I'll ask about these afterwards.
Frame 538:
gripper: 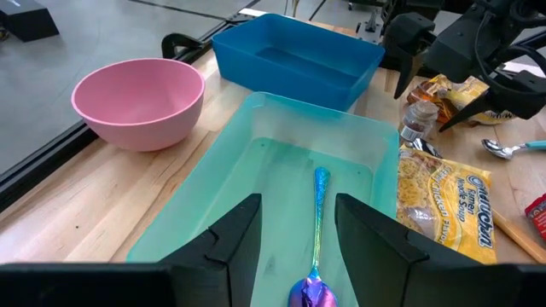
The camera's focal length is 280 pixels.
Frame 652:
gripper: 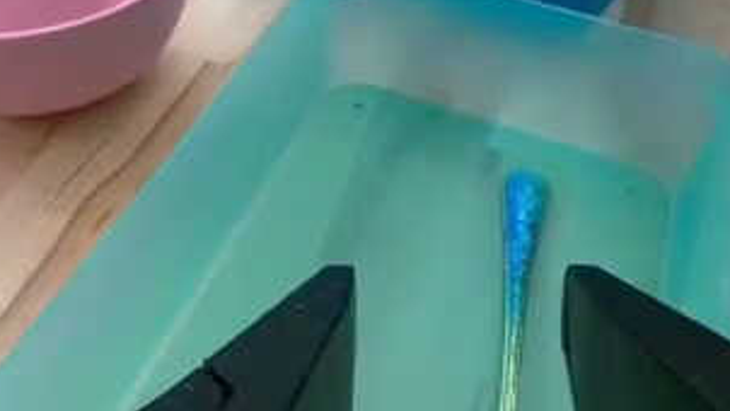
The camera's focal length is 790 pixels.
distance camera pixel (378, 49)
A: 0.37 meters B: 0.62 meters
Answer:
A: 0.37 meters
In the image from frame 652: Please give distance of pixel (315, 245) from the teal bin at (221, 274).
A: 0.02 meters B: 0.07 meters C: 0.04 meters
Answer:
C: 0.04 meters
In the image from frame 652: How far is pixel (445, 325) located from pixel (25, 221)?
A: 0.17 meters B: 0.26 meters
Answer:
A: 0.17 meters
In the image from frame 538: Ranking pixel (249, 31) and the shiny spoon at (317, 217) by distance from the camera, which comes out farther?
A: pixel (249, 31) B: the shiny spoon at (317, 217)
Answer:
A: pixel (249, 31)
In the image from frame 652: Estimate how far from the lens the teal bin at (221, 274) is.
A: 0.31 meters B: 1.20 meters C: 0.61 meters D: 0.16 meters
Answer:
A: 0.31 meters
